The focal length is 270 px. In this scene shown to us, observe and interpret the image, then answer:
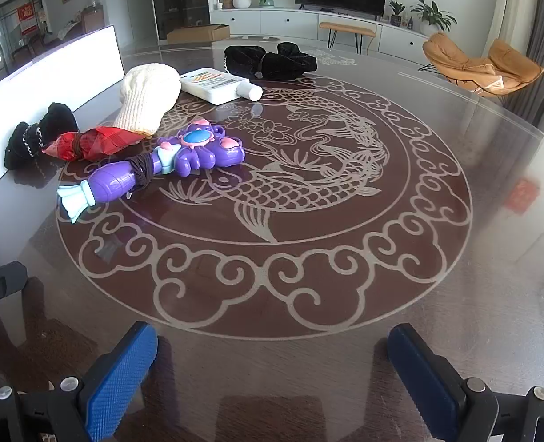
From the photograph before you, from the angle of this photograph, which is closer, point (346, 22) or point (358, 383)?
point (358, 383)

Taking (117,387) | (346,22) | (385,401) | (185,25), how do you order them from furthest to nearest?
1. (185,25)
2. (346,22)
3. (385,401)
4. (117,387)

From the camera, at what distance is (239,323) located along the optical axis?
4.62 inches

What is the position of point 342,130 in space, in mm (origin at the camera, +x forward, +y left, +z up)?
(227, -61, 81)

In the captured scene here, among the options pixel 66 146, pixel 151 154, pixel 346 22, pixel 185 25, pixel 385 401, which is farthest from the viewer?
pixel 185 25

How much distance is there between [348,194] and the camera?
17.3 cm

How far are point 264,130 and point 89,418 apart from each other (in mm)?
222

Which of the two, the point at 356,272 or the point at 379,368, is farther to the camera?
the point at 356,272

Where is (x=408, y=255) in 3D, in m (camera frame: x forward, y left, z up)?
(0.142, -0.078, -0.019)

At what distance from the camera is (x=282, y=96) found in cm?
27.2

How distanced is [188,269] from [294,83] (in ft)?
0.856

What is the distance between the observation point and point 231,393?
96mm

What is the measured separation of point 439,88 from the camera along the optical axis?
0.357 m

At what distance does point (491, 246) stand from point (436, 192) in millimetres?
59

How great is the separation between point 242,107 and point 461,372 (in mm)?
273

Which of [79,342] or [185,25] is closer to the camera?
[79,342]

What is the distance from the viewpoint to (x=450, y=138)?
23.8cm

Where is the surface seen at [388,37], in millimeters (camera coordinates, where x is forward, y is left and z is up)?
(1970, -1068, 1740)

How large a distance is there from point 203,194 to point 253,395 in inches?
4.81

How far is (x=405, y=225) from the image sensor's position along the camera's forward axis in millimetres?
157

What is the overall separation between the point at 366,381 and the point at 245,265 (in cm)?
8.2

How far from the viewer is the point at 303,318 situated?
119 millimetres

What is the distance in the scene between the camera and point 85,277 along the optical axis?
13.0 centimetres
